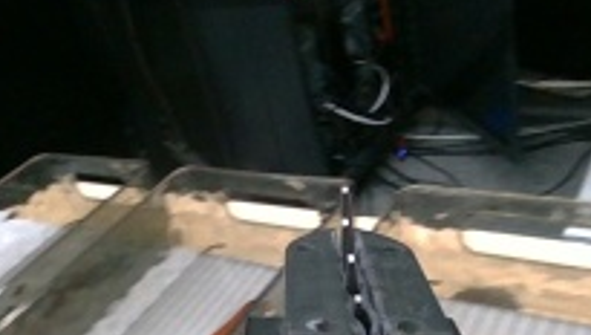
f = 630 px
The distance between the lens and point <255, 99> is 1.53m.
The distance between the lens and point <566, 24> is 1.89m.
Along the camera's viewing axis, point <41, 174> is 0.58m out.
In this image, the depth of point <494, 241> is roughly 0.38m.
